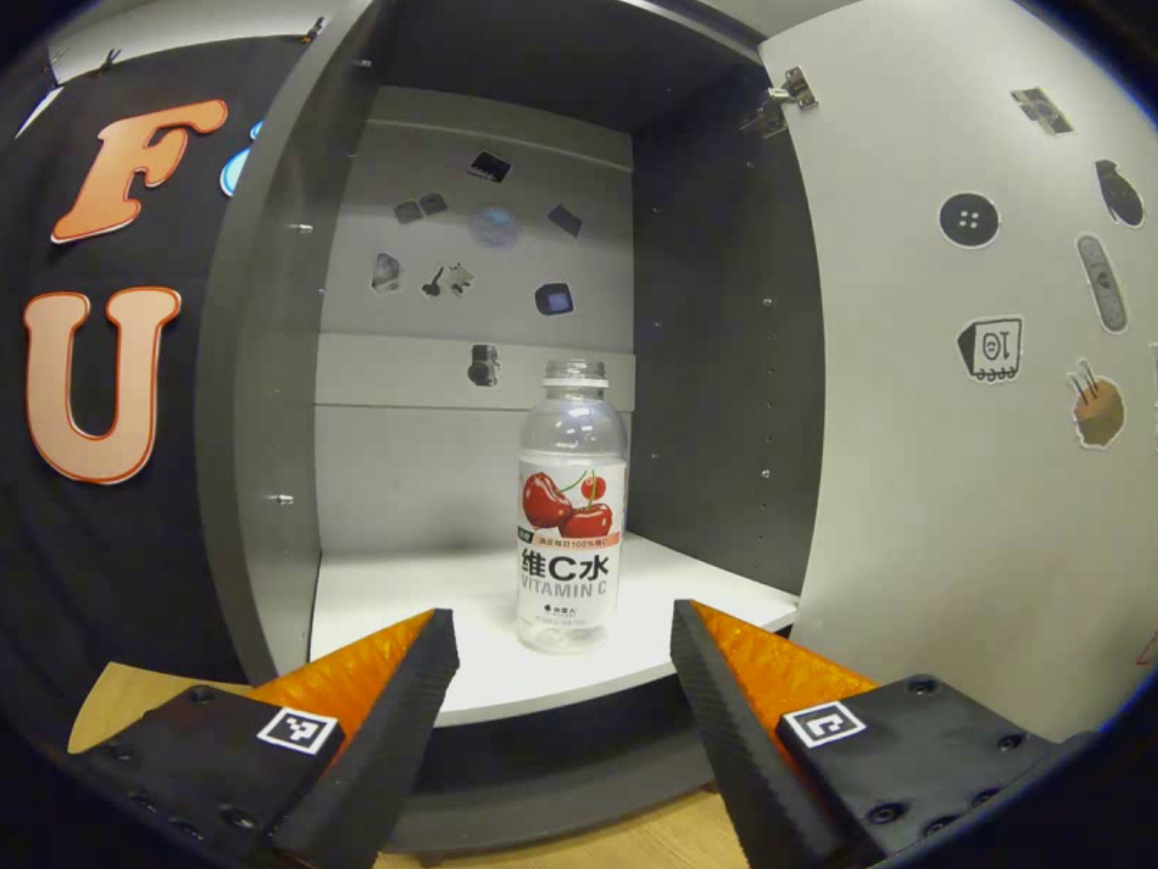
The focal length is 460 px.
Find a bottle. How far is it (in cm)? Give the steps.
Position in the image: (576, 465)
Edges: (519, 505), (624, 507)
Size in pixels = sqrt((624 - 519)^2 + (507 - 505)^2) = 105 px
Real size ≈ 6.0 cm
Distance = focal length * real size / size in pixels = 460 * 6.0 / 105 = 26.3 cm
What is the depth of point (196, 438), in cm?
12.1
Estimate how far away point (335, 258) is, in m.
0.425
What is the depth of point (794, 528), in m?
0.330
